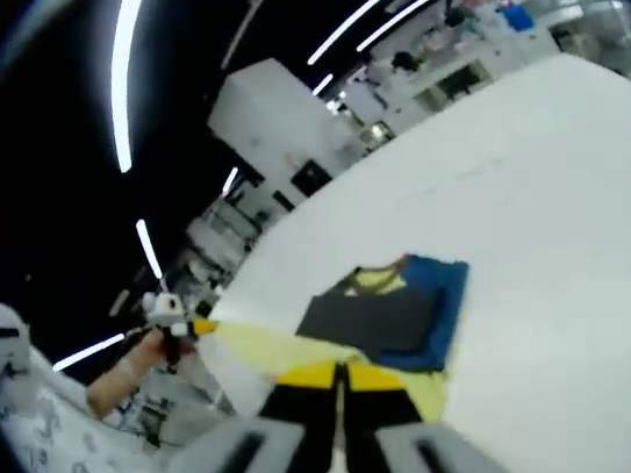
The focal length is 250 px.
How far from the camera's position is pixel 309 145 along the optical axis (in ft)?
9.407

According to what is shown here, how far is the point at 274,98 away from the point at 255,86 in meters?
0.316

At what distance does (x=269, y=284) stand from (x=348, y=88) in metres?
2.202

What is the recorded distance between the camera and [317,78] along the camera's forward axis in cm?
503.9

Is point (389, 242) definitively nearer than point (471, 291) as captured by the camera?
No

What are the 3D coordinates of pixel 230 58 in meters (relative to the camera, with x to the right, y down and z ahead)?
(-1.157, -2.317, 2.416)

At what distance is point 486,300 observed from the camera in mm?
219

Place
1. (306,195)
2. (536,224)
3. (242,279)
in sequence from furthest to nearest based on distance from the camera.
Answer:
1. (306,195)
2. (242,279)
3. (536,224)

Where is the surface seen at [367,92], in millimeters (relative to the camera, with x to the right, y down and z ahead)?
(502, -1489, 2146)

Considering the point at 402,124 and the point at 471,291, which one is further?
the point at 402,124

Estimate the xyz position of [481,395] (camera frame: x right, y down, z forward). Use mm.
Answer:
(149, 146, 148)

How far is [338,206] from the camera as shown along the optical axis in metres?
0.952

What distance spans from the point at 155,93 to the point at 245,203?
3.974m

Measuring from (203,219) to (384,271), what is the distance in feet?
20.190

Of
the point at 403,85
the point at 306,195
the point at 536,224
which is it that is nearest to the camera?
the point at 536,224

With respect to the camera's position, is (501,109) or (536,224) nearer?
(536,224)

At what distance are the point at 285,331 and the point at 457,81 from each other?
3358 millimetres

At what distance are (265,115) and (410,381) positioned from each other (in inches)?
122.56

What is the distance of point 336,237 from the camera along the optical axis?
2.400ft

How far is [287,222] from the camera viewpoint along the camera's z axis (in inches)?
64.40

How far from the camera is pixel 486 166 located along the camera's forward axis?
0.374 meters

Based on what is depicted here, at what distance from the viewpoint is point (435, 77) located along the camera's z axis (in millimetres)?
1792

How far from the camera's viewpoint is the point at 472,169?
1.334 ft
